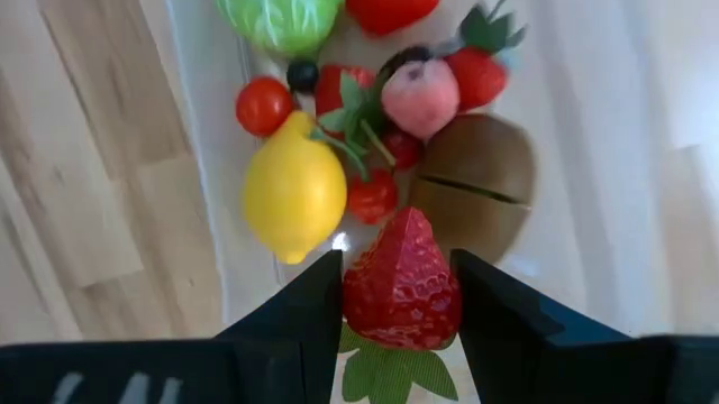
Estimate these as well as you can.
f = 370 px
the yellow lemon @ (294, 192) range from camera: 14.5 centimetres
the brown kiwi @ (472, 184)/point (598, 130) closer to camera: the brown kiwi @ (472, 184)
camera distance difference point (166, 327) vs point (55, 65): 3.4 centimetres
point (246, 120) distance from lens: 15.1 centimetres
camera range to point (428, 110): 13.8 centimetres
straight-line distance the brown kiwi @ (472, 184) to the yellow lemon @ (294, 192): 6.9 centimetres
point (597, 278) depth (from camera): 21.6 centimetres
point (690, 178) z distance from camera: 21.3 centimetres
